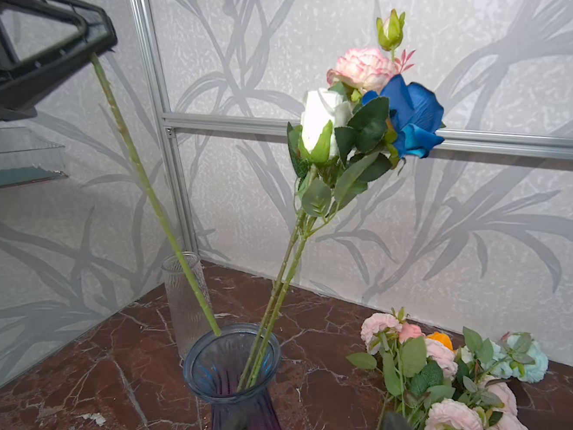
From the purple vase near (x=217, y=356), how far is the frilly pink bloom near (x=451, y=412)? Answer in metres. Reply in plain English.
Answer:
About 0.323 meters.
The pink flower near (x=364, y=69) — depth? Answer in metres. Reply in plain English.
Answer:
Close to 0.262 meters.
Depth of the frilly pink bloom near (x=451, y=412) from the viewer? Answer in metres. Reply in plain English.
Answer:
It's roughly 0.404 meters from the lens.
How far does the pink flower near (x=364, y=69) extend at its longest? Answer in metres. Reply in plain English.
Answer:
Best guess, 0.058 meters.
